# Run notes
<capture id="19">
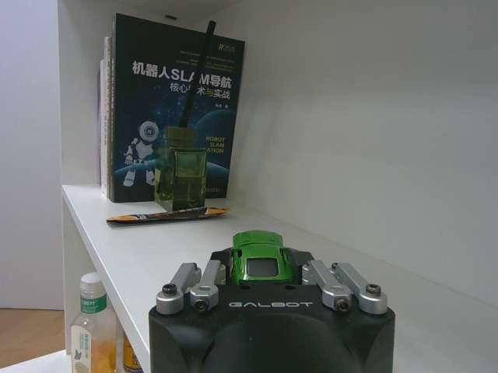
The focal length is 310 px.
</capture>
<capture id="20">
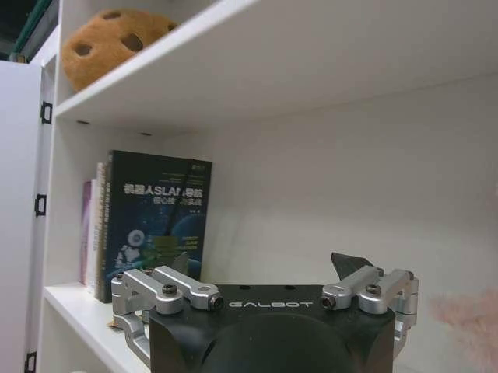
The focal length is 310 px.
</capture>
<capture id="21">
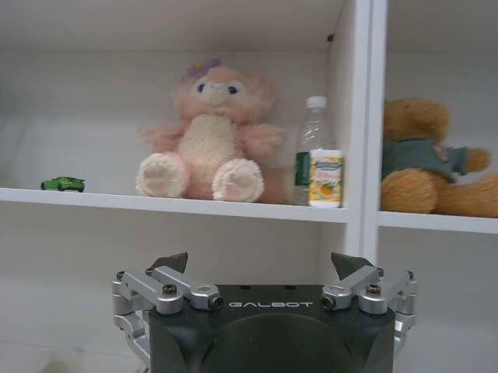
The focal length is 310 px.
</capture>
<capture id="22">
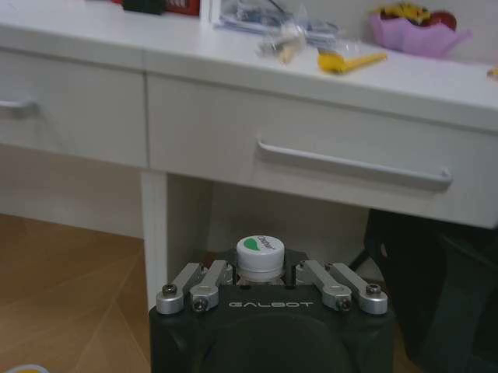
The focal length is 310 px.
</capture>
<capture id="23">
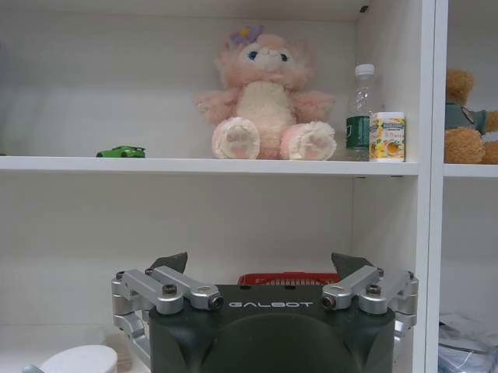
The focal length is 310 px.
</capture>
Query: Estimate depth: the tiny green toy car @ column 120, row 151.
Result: 47.9 centimetres.
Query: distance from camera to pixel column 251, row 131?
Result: 43.8 centimetres.
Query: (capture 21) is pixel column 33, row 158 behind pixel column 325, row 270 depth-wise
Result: Yes.
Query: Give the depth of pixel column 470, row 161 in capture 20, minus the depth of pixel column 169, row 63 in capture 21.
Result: -35.4 centimetres.
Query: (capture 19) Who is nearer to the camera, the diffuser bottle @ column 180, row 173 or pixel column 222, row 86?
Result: The diffuser bottle @ column 180, row 173.
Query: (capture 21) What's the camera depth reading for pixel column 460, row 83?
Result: 60.3 centimetres.
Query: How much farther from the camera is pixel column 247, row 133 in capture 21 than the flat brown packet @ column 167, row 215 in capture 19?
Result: 15.7 centimetres.
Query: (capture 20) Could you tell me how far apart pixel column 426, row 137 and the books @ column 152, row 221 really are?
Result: 44.5 centimetres.
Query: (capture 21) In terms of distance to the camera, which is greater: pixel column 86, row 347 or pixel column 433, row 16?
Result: Pixel column 86, row 347.
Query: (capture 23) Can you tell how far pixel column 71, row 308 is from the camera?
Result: 65.5 centimetres.
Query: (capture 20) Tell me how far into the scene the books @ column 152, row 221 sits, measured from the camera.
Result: 55.4 centimetres.
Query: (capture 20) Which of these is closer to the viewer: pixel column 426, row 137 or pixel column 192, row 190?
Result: Pixel column 426, row 137.
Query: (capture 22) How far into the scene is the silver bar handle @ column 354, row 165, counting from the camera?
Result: 35.2 centimetres.
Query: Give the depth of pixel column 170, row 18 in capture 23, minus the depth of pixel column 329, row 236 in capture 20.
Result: 22.5 centimetres.
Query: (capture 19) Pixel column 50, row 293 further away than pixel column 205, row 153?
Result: Yes.
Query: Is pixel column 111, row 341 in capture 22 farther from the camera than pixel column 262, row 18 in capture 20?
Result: Yes.
